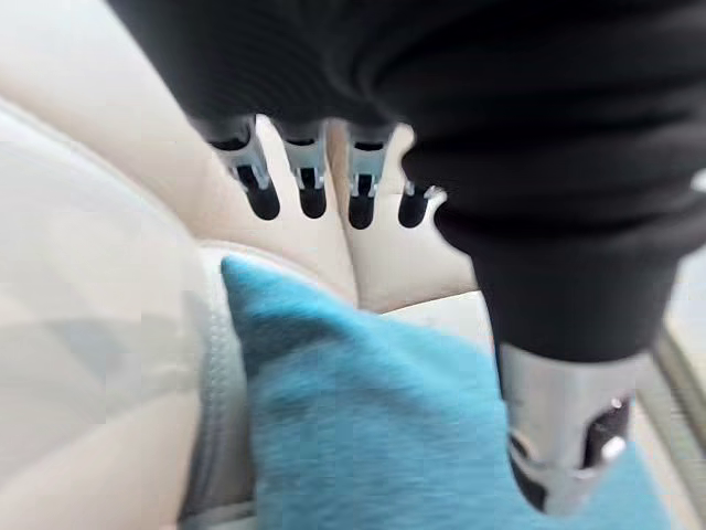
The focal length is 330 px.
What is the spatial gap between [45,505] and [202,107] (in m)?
0.12

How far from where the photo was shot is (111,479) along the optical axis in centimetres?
10.4

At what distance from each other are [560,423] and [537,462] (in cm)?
1.6

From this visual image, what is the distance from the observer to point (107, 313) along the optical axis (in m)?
0.12

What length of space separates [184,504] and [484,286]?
133 mm

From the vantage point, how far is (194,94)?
0.09m

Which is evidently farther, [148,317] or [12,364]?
[148,317]

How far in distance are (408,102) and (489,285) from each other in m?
0.03

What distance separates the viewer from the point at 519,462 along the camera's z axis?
0.256 ft

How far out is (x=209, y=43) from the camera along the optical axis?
6.7cm

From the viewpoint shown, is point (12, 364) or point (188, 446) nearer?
point (12, 364)

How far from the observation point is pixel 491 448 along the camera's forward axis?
110mm

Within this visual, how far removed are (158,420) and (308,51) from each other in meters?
0.13

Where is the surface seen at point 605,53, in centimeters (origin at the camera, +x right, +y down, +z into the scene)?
(2.9, -2.6, 4.0)

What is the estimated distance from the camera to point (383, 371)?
0.13 m

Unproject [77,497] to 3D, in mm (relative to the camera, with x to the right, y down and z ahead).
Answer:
(-82, 64, 95)

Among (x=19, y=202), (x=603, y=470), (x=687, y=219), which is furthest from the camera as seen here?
(x=19, y=202)

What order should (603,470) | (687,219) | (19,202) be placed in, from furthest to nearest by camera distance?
(19,202) → (603,470) → (687,219)

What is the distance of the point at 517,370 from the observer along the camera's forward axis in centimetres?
6.4

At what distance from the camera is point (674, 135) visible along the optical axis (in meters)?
0.04

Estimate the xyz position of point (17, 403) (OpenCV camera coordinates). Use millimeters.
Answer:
(-95, 36, 91)

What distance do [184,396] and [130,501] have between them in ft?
0.12
